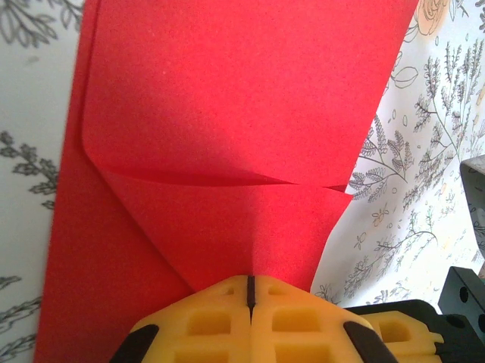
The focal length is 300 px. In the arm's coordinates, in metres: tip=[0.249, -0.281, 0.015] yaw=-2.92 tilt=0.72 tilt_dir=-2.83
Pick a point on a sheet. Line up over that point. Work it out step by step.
Sheet: at (242, 98)
Spot straight below the gripper: (246, 286)
Gap right in the image ≈ 0.000 m
Gap up in the image ≈ 0.058 m
Image right, in the arm's axes = (cos(yaw), sin(yaw)) = (cos(-2.92), sin(-2.92)) = (-0.976, -0.220)
Image up, in the arm's axes = (-sin(yaw), cos(yaw)) = (0.220, -0.976)
Move = gap right × image right + gap up × image up = 0.000 × (-0.976, -0.220) + 0.058 × (0.220, -0.976) = (0.013, -0.057) m
Target = tip + move = (0.249, -0.281) + (0.013, -0.057) = (0.262, -0.338) m
Length of the move = √(0.013² + (-0.057)²) = 0.058 m
Lined up to begin with (within 0.02 m)? 0.058 ≥ 0.02, so no
